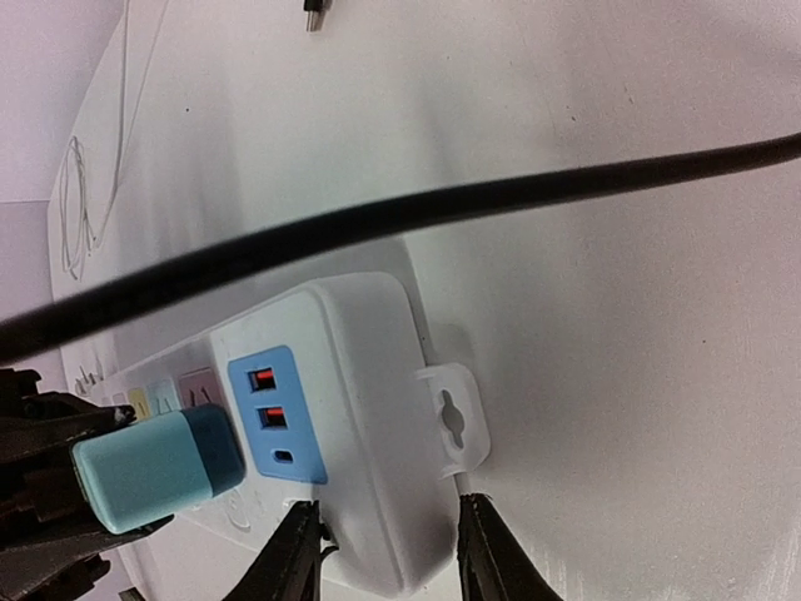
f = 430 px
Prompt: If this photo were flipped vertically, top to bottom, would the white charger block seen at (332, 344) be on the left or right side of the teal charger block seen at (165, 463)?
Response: right

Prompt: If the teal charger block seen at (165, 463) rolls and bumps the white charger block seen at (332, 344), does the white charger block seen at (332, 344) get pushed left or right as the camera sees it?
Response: right

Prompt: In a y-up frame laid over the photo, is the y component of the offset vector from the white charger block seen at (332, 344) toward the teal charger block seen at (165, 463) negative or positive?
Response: negative

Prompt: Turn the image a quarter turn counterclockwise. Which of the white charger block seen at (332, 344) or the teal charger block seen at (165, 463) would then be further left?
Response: the white charger block

